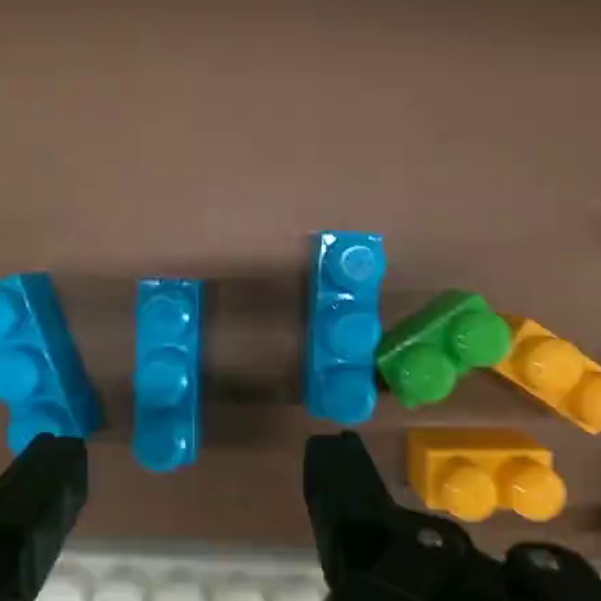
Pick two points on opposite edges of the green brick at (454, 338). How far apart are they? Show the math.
Actual size ≈ 6.2 cm
Edges: (386, 384), (494, 312)
Size in the image = √((494 - 386)² + (384 - 312)²) = 130 px
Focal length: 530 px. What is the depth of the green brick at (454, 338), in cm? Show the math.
Distance = focal length × actual size / size in the image = 530 × 6.2 / 130 = 25.3 cm
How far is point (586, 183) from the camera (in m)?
0.30
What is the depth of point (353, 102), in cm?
30.1
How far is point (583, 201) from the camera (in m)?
0.30
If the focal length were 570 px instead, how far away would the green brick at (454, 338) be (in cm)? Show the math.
Distance = focal length × actual size / size in the image = 570 × 6.2 / 130 = 27.2 cm
